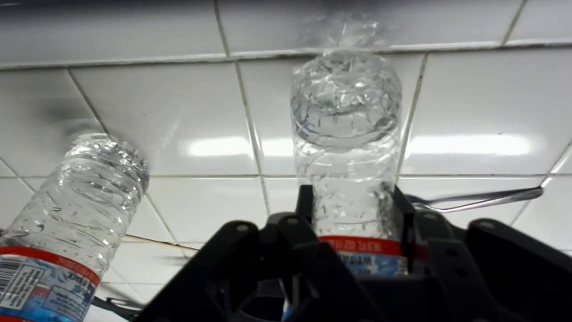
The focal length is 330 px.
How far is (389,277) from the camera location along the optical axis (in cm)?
9.9

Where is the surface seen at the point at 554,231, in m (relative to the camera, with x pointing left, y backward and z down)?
(-0.240, -0.296, 0.061)

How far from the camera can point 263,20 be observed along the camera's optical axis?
17.9 centimetres

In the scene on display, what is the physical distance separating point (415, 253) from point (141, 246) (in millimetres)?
342

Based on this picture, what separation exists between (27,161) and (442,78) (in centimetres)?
33.5

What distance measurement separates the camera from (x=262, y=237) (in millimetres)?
123

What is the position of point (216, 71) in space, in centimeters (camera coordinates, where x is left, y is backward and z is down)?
(4.5, -20.6, -5.8)

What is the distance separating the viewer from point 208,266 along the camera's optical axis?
9.9 centimetres

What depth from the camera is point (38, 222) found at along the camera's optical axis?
0.666ft

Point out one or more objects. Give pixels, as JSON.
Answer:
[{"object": "held bottle", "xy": [348, 161]}]

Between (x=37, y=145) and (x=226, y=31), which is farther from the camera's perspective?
(x=37, y=145)

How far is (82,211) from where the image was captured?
21.9cm

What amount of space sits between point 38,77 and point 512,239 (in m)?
0.280

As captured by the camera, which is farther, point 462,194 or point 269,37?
point 462,194

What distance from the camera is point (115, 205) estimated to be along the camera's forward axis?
0.240 m

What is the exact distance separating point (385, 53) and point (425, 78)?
3.0cm

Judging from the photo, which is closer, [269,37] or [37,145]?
[269,37]

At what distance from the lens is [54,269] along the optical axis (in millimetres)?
190
